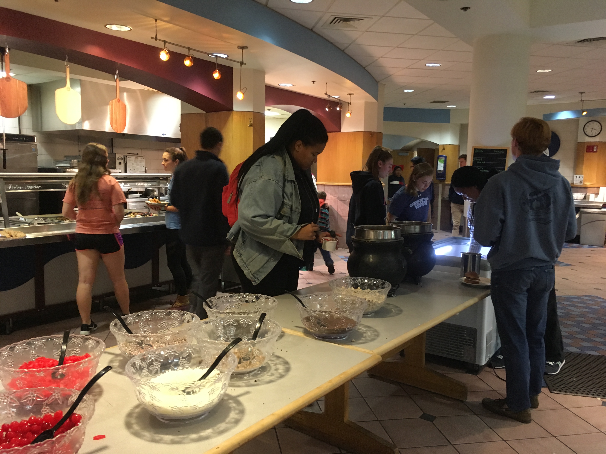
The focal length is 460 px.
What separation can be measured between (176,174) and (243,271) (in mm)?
1929

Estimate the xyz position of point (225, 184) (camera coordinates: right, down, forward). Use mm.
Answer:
(-624, -342, 3711)

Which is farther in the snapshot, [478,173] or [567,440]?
[478,173]

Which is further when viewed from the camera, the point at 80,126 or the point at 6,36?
the point at 80,126

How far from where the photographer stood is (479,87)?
4.56 metres

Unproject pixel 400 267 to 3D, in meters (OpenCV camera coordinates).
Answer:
(0.48, 0.20, 2.25)

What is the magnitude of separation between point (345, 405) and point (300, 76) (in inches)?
215

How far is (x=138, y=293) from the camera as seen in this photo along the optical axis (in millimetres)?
5129

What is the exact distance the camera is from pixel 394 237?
2.25m

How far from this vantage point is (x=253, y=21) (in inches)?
184

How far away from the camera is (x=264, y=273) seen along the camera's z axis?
7.00ft

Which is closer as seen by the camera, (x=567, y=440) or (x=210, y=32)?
(x=567, y=440)

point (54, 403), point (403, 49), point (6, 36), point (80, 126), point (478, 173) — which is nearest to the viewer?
point (54, 403)

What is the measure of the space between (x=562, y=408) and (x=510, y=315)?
895mm

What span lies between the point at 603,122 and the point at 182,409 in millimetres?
12229

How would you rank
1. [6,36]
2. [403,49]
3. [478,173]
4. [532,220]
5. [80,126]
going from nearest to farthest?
[532,220] < [478,173] < [6,36] < [403,49] < [80,126]

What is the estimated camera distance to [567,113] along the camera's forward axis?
1072 centimetres

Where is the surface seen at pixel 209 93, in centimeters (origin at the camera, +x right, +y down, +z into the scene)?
(-127, -182, 627)

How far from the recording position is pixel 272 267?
214cm

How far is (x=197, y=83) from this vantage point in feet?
19.9

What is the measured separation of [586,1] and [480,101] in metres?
1.18

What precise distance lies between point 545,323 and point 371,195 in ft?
5.19

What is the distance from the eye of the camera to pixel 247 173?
6.99 feet
